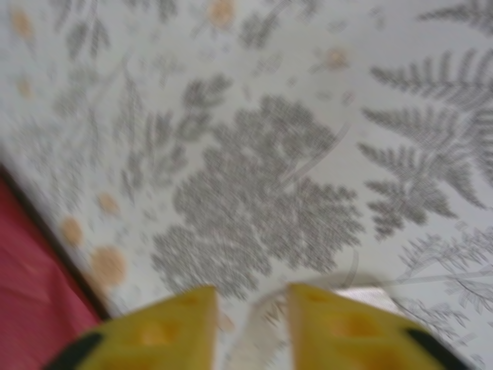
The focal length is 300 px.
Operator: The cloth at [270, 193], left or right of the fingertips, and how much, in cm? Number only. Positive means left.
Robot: -1.2
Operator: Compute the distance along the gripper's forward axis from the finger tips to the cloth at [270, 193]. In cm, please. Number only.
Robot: 9.0
